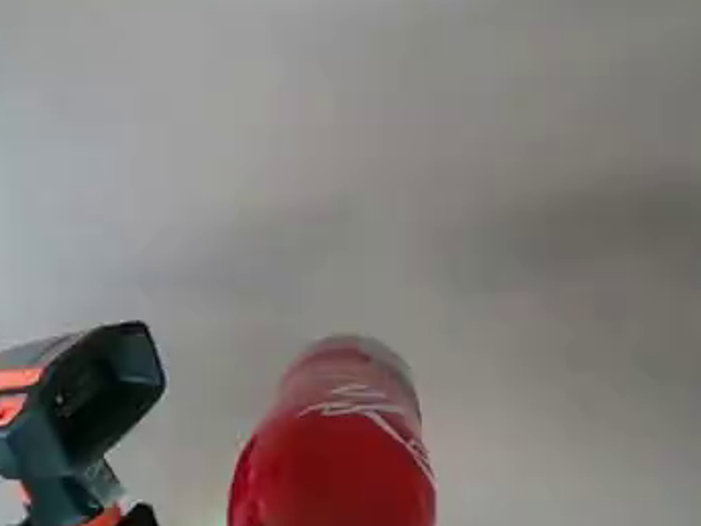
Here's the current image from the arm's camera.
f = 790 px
> What's the length of the vector from the bottle near 322,484 to the surface at 486,278? I need it in inches.
13.9 inches.
> Distance of the bottle near 322,484 from the lens? I need it in inches.
6.3 inches.
> How far is the surface at 141,223 from me, looking through this camera? I need it in inches.
25.8 inches.
> 40 inches: is the surface at 402,351 farther than that from the camera? Return a boolean.
False
> Can you tell if the surface at 210,200 is more than 37 inches away from the camera? Return a boolean.
False
> Which is closer to the camera if you compare the surface at 29,174 and the surface at 486,278?
The surface at 486,278.
